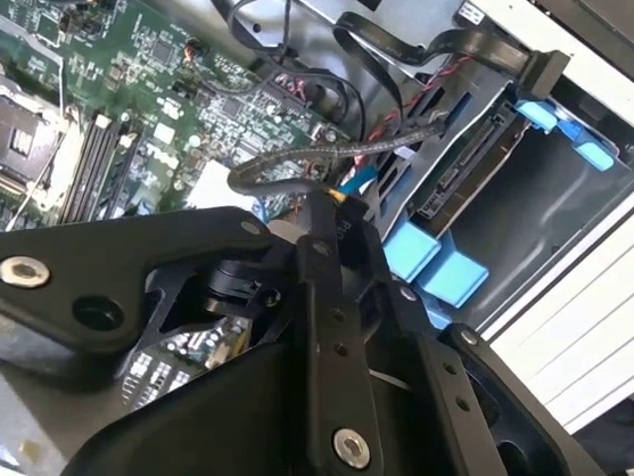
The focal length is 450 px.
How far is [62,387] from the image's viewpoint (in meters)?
0.068

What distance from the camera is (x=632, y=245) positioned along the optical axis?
0.367 metres

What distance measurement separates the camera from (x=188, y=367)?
0.445 m

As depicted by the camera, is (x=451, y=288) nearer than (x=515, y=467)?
No

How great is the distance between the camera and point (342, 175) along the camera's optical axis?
0.314 metres

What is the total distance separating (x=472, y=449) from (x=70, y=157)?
1.227 ft

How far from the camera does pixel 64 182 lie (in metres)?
0.370

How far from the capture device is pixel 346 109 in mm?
325

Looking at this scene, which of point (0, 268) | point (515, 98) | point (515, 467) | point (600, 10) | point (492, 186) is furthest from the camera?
point (492, 186)

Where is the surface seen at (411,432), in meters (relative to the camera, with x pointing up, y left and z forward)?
(-0.036, -0.018, 0.083)

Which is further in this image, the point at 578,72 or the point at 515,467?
the point at 578,72

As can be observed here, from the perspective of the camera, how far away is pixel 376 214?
9.97 inches

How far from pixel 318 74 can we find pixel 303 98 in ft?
0.073

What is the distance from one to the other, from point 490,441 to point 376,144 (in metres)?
0.162

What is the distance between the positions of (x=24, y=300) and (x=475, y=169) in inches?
7.03

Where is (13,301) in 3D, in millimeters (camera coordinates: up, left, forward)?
(-9, 44, 65)

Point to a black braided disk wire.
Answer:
(261, 187)

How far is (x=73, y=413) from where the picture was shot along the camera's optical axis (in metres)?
0.065
